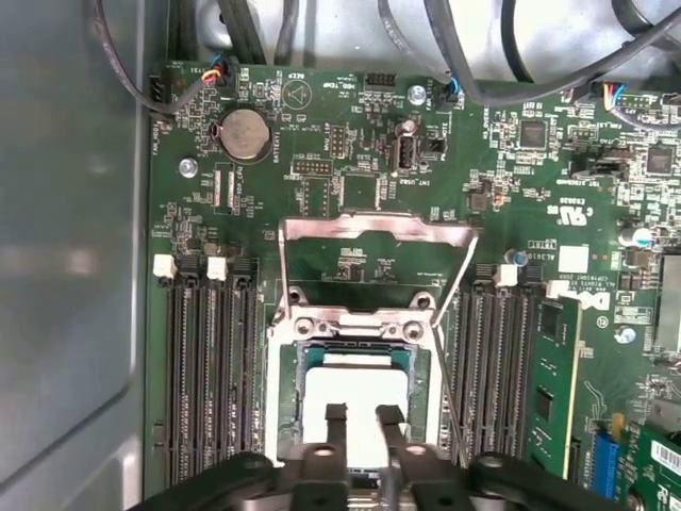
How far away does the green motherboard @ (351, 181) sit from the point where this was shot, in m?
About 0.182 metres.

How far away does the load plate @ (374, 228) sit from the point where this was shot, in m?
About 0.179 metres.

How far away does the cpu @ (355, 378) sit from the point where this was shot, in m?
About 0.179 metres.

How far away does the round silver coin battery @ (244, 132) sit from the point where this was shot, in m?
About 0.173 metres.

How far away does point (520, 297) sit from the point where this was shot, in m?
About 0.182 metres.

How far away does point (67, 71) sit from the point where this was shot, in m?
About 0.124 metres.

Give me the range from the camera to point (28, 49). (Unit: m)
Point (28, 49) sits about 0.108 metres away.

